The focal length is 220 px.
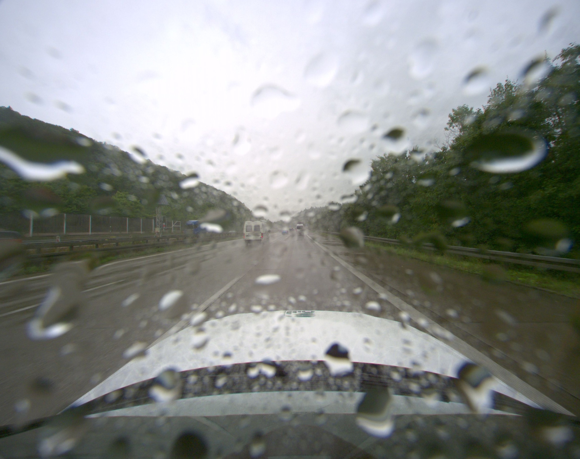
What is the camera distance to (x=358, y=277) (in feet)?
22.5

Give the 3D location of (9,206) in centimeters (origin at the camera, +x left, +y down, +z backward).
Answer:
(3680, -279, -2810)

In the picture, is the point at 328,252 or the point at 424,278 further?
the point at 328,252

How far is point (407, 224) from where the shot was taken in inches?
760

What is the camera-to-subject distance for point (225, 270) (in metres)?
8.32

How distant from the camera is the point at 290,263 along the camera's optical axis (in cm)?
976

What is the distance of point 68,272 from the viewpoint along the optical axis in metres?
8.85

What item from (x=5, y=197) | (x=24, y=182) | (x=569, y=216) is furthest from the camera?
(x=24, y=182)

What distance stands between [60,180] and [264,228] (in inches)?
1429

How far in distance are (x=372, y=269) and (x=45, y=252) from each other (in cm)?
1455

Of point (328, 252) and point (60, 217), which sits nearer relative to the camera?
point (328, 252)

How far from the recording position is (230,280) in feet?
22.4

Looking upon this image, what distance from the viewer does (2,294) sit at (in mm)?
5739

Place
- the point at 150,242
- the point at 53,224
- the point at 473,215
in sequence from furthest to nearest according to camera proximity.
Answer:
the point at 53,224, the point at 150,242, the point at 473,215

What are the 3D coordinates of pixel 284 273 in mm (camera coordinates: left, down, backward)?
(338, 1595, -7784)

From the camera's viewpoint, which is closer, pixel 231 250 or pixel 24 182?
pixel 231 250

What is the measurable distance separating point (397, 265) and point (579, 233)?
258 inches

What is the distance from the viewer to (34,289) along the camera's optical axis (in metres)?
6.24

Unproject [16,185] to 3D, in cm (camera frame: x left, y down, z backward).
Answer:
(3546, -536, -2777)

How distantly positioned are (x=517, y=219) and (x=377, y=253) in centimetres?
723

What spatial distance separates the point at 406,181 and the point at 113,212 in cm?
5048

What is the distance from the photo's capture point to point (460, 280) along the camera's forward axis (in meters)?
6.28

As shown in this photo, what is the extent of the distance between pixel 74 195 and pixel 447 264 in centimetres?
4993
